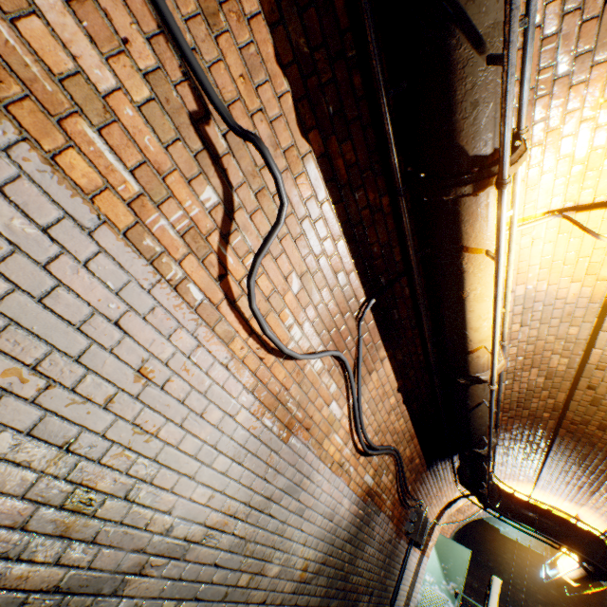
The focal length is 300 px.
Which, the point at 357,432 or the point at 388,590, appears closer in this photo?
the point at 357,432

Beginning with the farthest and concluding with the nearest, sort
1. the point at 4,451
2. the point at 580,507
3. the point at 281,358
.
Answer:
the point at 580,507
the point at 281,358
the point at 4,451

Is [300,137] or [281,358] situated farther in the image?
[281,358]

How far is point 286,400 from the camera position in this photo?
222cm

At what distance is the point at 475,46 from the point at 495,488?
23.4 ft

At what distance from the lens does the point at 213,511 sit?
1.85 m

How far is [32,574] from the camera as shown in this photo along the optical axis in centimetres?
117

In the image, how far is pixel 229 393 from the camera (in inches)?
70.6

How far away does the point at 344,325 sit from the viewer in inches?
100

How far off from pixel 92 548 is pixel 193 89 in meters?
2.04

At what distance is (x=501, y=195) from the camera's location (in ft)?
4.88

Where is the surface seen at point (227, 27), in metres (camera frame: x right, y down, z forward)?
(-0.33, -1.19, 1.31)

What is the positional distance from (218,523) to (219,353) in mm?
1121

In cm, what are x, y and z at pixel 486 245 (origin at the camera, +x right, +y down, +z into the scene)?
(111, -35, 184)

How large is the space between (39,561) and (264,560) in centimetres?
168

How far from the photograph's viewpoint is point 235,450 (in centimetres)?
191

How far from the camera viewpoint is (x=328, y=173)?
6.19 ft

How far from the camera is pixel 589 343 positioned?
11.3ft

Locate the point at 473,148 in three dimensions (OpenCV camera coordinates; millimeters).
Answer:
(817, -744, 1456)

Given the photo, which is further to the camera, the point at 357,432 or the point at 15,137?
the point at 357,432

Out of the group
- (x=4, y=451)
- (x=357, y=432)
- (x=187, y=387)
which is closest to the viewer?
(x=4, y=451)

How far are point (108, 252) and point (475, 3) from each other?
5.45ft

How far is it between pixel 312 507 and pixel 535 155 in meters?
3.41
